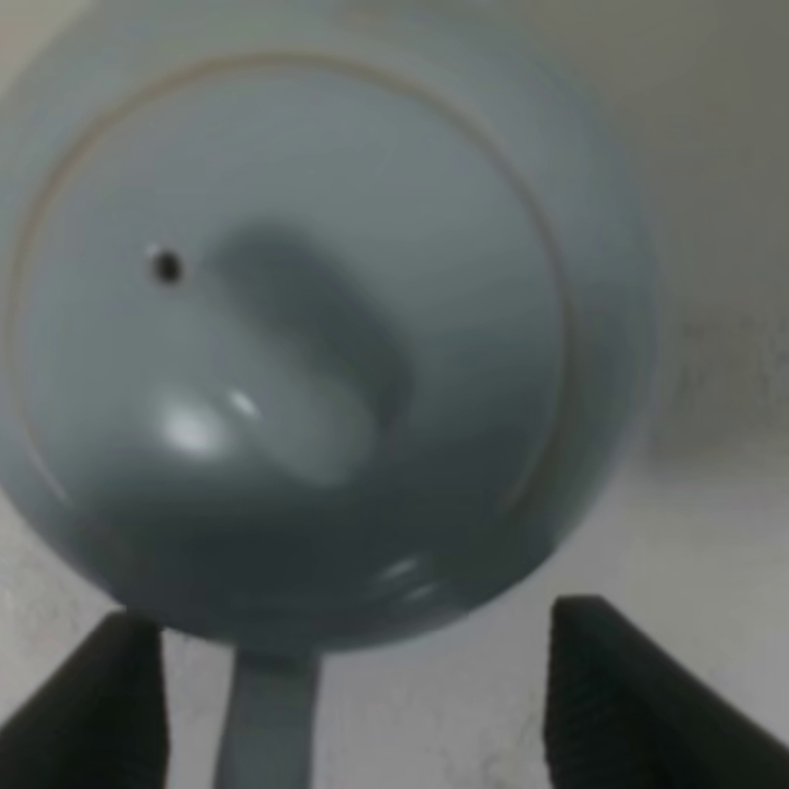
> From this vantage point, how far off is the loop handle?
17.1 cm
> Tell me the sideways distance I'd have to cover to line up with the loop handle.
left 0.9 cm
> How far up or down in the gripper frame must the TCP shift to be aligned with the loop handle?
down 4.3 cm
